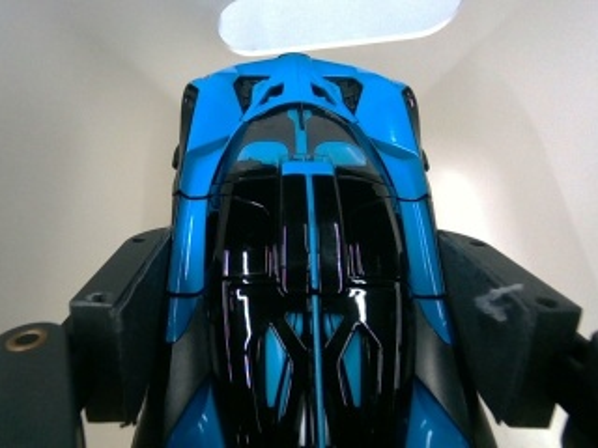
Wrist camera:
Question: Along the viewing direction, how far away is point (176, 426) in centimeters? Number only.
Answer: 7.0

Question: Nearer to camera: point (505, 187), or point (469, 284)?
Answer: point (469, 284)

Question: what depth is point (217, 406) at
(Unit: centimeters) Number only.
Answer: 7.3

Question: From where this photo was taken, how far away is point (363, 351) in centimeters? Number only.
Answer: 7.7

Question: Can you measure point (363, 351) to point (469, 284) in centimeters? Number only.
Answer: 2.4

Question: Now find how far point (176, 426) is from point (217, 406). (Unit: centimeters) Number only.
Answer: 0.8

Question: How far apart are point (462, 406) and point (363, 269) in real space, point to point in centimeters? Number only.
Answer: 3.0

